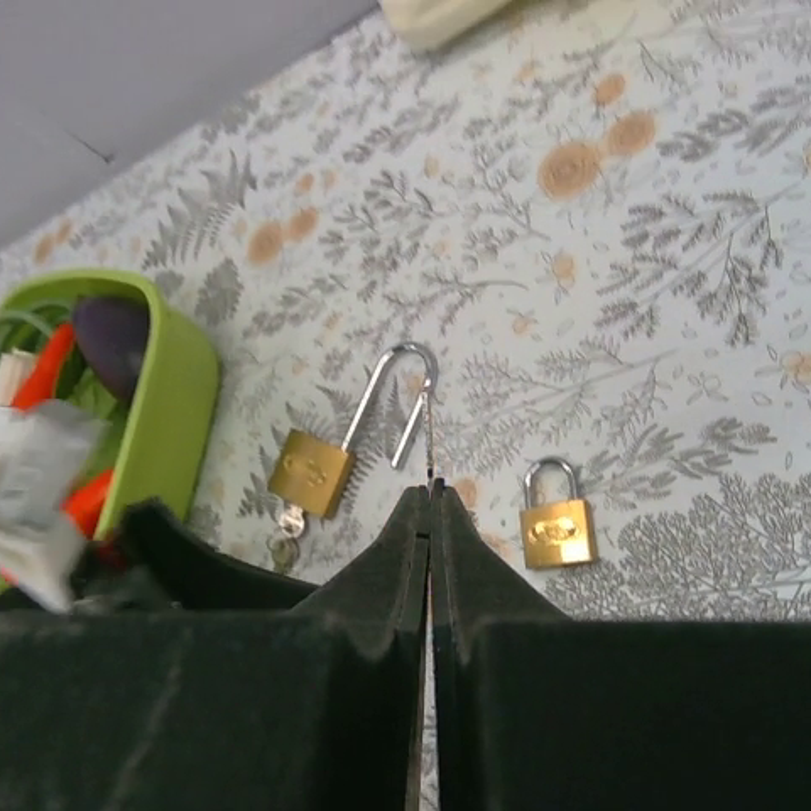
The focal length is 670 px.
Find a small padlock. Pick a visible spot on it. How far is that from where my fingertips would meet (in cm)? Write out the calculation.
Where the fingertips would meet: pixel (432, 498), depth ~ 14.9 cm
Small padlock: pixel (556, 531), depth ~ 33.9 cm
Forward = object depth - fingertip depth = 33.9 - 14.9 = 19.0 cm
Right of the fingertips ~ 6.2 cm
Down from the fingertips ~ 4.1 cm
Total distance = sqrt(forward**2 + right**2 + down**2) = sqrt(19.0**2 + 6.2**2 + 4.1**2) = 20.4 cm
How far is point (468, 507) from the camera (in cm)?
38.1
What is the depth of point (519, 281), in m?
0.40
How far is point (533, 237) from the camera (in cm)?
40.6
